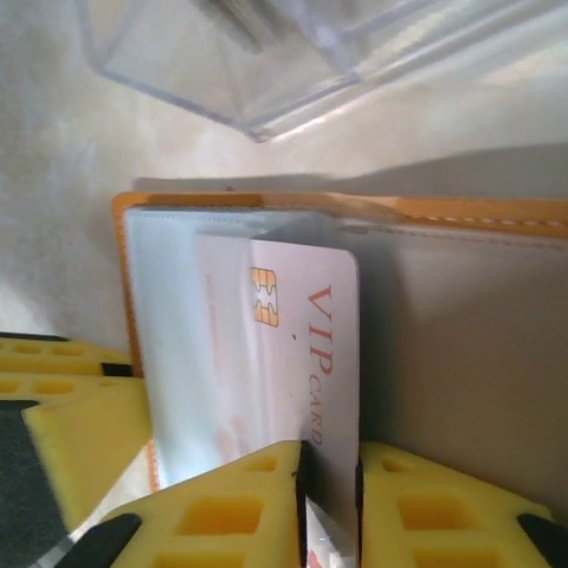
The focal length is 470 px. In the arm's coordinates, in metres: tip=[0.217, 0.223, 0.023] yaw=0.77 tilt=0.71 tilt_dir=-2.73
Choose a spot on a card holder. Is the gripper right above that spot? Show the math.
Card holder: at (518, 356)
Going straight down, the gripper lands at: (332, 465)
Offset right in the picture ≈ 0.032 m
Offset up in the picture ≈ 0.029 m
Picture right, in the arm's axes = (cos(yaw), sin(yaw)) = (cos(0.77), sin(0.77)) = (0.718, 0.696)
Picture up, in the arm's axes = (-sin(yaw), cos(yaw)) = (-0.696, 0.718)
Move = offset right × picture right + offset up × picture up = 0.032 × (0.718, 0.696) + 0.029 × (-0.696, 0.718) = (0.003, 0.043) m
Goal = tip + move = (0.217, 0.223) + (0.003, 0.043) = (0.220, 0.266) m
Distance to move = √(0.003² + 0.043²) = 0.043 m
Lined up (within 0.02 m)? 0.043 ≥ 0.02, so no
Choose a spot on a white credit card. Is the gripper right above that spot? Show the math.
White credit card: at (307, 343)
Going straight down, the gripper lands at: (332, 465)
Offset right in the picture ≈ -0.002 m
Offset up in the picture ≈ 0.027 m
Picture right, in the arm's axes = (cos(yaw), sin(yaw)) = (cos(0.77), sin(0.77)) = (0.718, 0.696)
Picture up, in the arm's axes = (-sin(yaw), cos(yaw)) = (-0.696, 0.718)
Move = offset right × picture right + offset up × picture up = -0.002 × (0.718, 0.696) + 0.027 × (-0.696, 0.718) = (-0.020, 0.018) m
Goal = tip + move = (0.217, 0.223) + (-0.020, 0.018) = (0.197, 0.241) m
Distance to move = √((-0.020)² + 0.018²) = 0.027 m
Lined up (within 0.02 m)? 0.027 ≥ 0.02, so no
